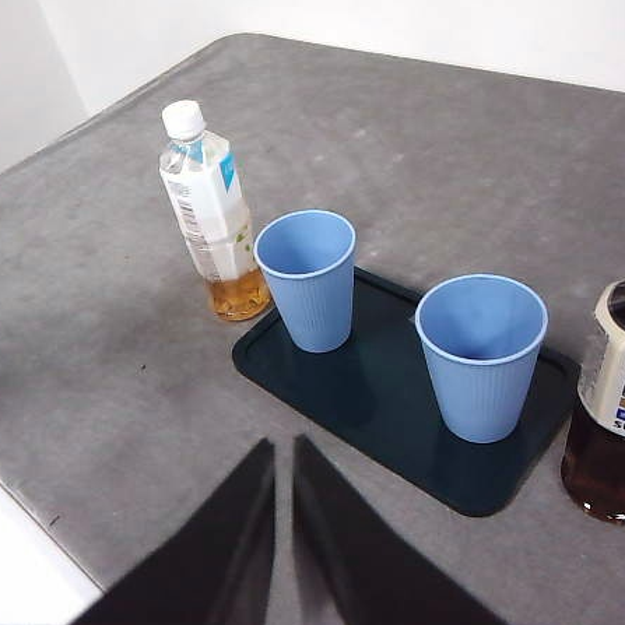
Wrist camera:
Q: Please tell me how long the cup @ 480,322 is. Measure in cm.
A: about 11.7 centimetres
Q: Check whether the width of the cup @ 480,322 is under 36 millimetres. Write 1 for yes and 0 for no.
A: 0
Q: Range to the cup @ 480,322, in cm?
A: about 46.5 centimetres
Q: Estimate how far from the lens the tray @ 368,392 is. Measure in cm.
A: about 52.0 centimetres
